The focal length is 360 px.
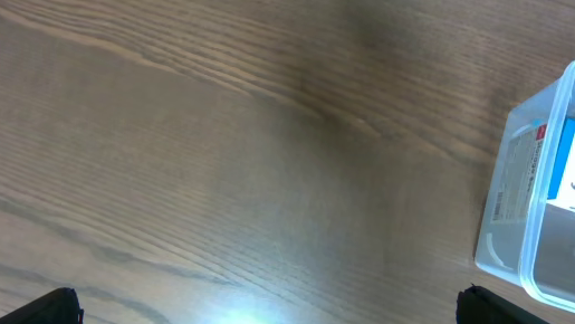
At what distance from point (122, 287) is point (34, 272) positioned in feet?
0.303

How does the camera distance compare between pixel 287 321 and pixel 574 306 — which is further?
pixel 287 321

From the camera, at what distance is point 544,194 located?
25.7 cm

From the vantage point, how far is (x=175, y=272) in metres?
0.346

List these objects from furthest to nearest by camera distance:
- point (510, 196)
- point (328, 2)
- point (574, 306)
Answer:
point (328, 2) → point (510, 196) → point (574, 306)

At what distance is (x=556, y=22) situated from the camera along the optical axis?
1.254 ft

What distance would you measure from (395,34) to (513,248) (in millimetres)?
234

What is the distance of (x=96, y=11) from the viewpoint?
394mm

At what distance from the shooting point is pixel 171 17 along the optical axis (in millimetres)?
391

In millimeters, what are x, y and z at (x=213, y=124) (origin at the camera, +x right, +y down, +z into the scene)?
(-75, -38, 370)

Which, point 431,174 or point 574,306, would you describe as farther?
point 431,174

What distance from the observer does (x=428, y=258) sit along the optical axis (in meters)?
0.345

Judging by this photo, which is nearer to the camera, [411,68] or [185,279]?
[185,279]

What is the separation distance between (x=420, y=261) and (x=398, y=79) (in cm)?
18.2

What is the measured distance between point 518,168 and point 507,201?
1.14 inches

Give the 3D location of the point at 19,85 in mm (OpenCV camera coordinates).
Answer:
(-287, -82, 381)

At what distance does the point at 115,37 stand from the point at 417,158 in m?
0.339

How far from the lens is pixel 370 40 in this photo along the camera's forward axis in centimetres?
38.3

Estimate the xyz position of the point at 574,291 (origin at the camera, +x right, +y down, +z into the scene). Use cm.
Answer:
(26.9, 12.1, 33.8)

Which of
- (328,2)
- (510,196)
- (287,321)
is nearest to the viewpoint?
(510,196)

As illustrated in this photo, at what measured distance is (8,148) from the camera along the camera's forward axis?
1.212 ft

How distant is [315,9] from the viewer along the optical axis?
0.390 metres

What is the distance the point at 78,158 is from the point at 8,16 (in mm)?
184
